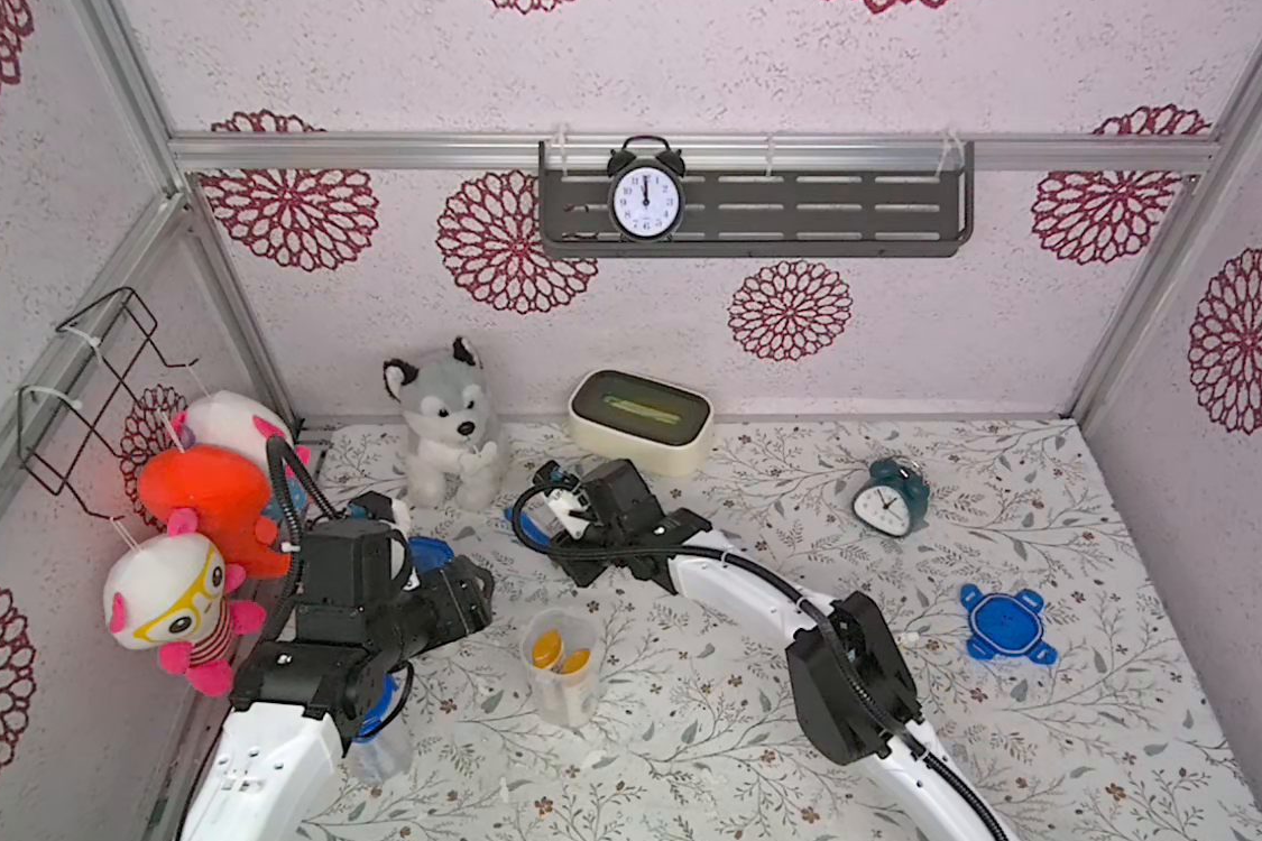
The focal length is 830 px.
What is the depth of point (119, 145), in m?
0.894
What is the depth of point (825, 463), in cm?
119.6
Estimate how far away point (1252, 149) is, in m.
0.928
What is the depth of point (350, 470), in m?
1.183
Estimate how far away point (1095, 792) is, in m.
0.887
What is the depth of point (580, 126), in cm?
94.0
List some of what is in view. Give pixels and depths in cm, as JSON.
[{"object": "green teal alarm clock", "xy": [893, 498], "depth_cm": 106.8}, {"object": "white plush with glasses", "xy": [172, 589], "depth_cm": 82.1}, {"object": "grey husky plush toy", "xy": [457, 452], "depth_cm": 105.8}, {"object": "orange red plush toy", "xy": [190, 489], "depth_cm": 89.8}]
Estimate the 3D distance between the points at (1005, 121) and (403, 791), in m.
0.995
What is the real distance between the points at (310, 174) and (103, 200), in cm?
21.7
